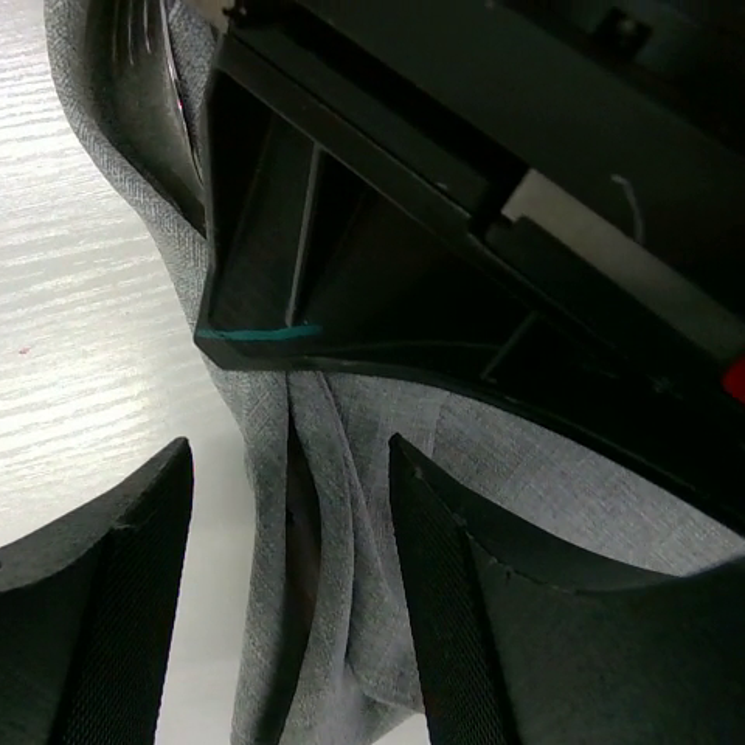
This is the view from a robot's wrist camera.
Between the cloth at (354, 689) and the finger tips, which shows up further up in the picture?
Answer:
The finger tips
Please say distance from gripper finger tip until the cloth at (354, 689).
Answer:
About 3.0 inches
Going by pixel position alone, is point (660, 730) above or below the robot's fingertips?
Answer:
Below
